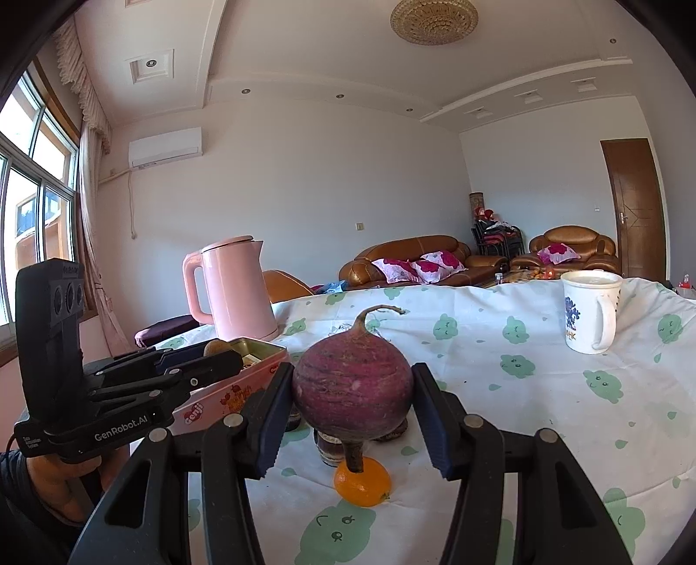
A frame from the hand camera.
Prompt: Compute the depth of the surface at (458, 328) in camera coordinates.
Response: about 43cm

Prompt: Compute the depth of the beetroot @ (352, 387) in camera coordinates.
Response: about 9cm

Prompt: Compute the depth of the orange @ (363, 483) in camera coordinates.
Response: about 14cm

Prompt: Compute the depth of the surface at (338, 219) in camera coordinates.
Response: about 301cm

